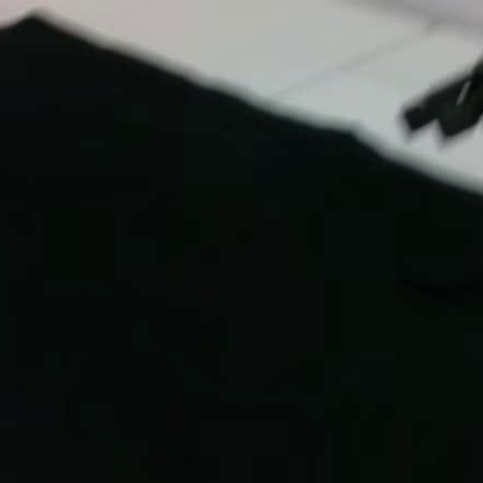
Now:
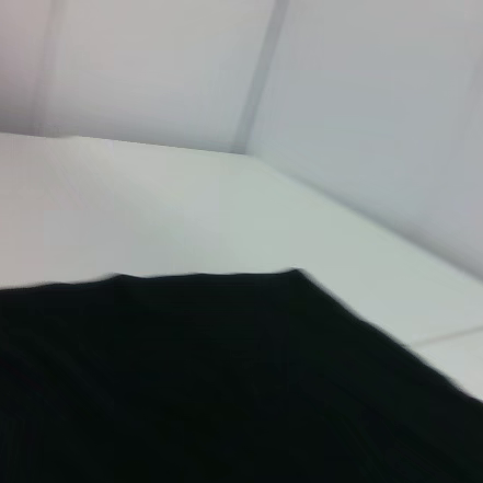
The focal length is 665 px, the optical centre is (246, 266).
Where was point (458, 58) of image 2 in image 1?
out of view
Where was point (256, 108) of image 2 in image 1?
out of view
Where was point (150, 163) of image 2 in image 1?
out of view
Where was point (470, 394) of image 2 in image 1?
[359, 125]
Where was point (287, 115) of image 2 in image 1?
out of view
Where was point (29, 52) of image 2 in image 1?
out of view
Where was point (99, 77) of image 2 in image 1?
out of view
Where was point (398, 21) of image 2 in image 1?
out of view
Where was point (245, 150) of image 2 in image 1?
out of view
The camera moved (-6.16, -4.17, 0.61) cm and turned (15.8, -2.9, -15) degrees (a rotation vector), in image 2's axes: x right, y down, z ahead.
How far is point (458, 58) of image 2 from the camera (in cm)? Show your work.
Match in image 1: out of view, so can't triangulate
Depth by eye ~ 99.1 cm
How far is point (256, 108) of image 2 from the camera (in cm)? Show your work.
Match in image 1: out of view, so can't triangulate
Depth by eye ~ 123.5 cm
